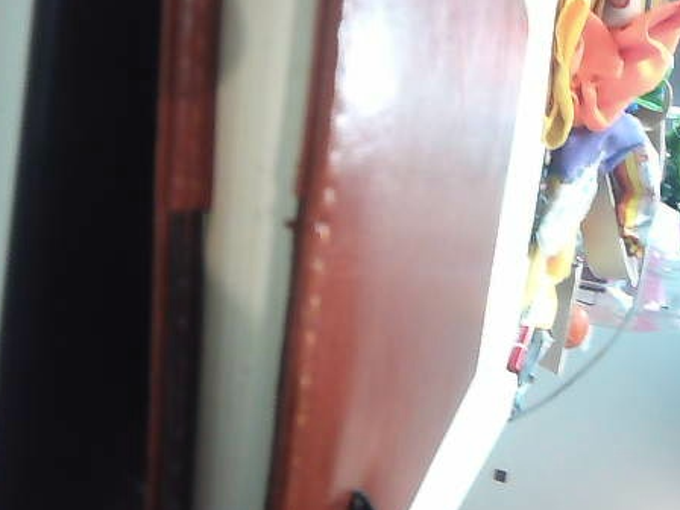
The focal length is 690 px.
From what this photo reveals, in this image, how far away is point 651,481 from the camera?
4604mm

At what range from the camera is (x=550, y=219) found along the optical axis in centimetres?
82.8

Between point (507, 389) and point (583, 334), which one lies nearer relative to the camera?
point (507, 389)

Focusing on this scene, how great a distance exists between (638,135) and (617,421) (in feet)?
13.830

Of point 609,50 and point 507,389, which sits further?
point 507,389

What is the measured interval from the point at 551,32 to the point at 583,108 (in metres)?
0.153

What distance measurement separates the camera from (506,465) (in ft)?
16.040

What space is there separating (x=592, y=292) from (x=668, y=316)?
1.228ft

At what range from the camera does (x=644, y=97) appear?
86.3cm

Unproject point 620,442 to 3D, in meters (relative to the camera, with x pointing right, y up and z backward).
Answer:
(1.860, -1.245, -4.640)

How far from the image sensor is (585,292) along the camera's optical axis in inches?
43.87

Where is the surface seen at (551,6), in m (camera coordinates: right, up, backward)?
(0.194, 0.228, -0.630)

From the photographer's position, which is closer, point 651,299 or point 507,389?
point 507,389

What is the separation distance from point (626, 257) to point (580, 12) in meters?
0.367

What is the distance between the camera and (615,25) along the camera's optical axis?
2.416ft

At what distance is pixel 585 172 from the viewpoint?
85.7 cm

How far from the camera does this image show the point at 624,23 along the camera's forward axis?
2.396 ft
